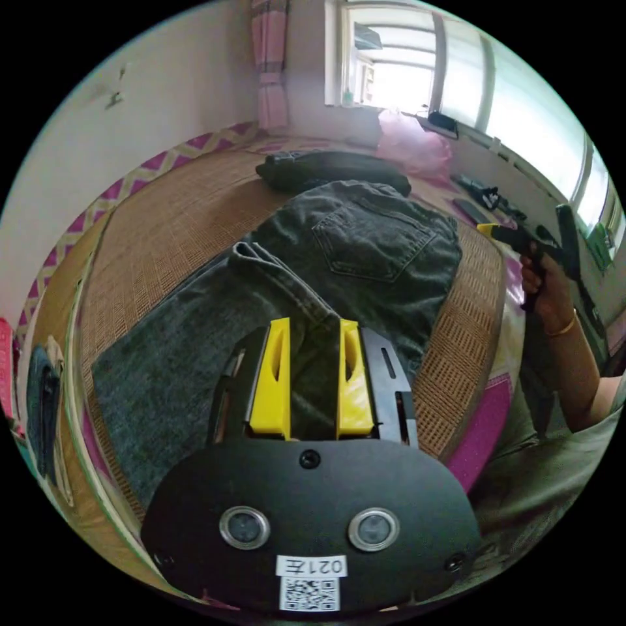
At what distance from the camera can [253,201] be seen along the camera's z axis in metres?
0.44

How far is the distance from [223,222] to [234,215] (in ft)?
0.12

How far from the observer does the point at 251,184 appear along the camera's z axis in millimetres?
514

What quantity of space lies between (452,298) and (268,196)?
1.692ft

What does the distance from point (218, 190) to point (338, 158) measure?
431 mm

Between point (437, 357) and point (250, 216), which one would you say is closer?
point (437, 357)

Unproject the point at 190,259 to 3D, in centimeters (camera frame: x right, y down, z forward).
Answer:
(-26.2, -12.3, 32.0)

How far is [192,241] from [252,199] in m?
0.21

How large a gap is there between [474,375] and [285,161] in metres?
0.63

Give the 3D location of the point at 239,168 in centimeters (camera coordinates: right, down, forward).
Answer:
(-36.7, -71.1, 66.0)

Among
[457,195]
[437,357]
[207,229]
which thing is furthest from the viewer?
[457,195]

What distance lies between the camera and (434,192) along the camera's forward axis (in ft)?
1.70

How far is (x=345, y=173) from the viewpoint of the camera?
382mm

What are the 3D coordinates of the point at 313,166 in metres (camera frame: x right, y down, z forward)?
(-0.009, -0.387, 0.378)

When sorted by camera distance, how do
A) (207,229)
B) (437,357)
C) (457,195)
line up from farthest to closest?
(457,195), (207,229), (437,357)

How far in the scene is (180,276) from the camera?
0.967ft

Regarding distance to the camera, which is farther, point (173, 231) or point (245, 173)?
point (245, 173)

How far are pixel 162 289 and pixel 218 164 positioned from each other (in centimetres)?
102.9

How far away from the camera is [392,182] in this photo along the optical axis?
41.5cm

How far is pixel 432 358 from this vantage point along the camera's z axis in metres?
0.20

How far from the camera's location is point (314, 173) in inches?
14.96

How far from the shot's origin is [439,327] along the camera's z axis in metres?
0.22
